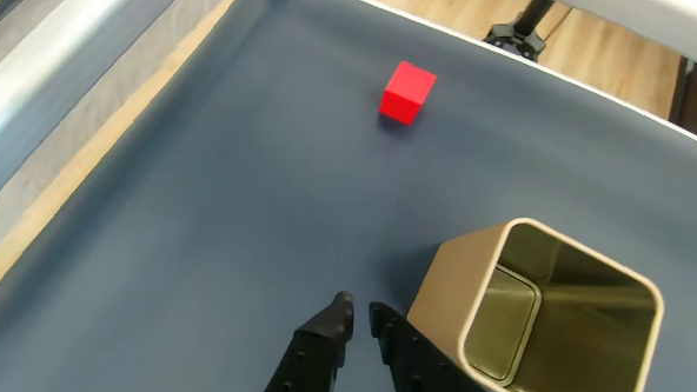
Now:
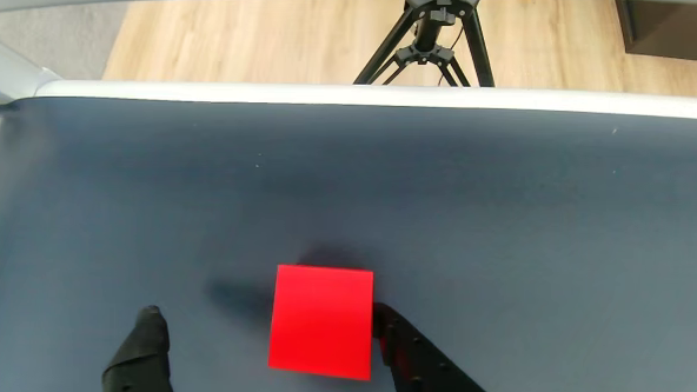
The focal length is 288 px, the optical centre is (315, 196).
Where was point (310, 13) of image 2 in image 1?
hidden
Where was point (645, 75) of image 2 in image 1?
hidden
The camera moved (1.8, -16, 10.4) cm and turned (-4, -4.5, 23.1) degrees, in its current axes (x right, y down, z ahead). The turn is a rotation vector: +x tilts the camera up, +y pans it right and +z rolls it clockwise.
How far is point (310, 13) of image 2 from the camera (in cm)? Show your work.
Same point in image 1: hidden, so can't triangulate
Estimated depth ≈ 83.2 cm
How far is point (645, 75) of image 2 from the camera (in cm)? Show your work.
Same point in image 1: hidden, so can't triangulate
Estimated depth ≈ 72.1 cm
